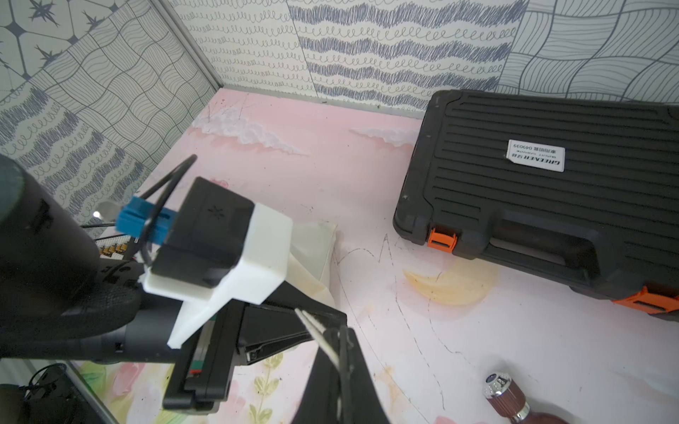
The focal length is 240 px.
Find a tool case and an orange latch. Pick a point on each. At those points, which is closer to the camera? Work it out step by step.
Tool case: at (574, 218), depth ≈ 29.9 cm
Orange latch: at (444, 242), depth ≈ 34.5 cm
Comparison: 29.9 < 34.5
Answer: tool case
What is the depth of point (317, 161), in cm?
54.2
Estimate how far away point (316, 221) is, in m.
0.471
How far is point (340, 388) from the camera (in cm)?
6.7
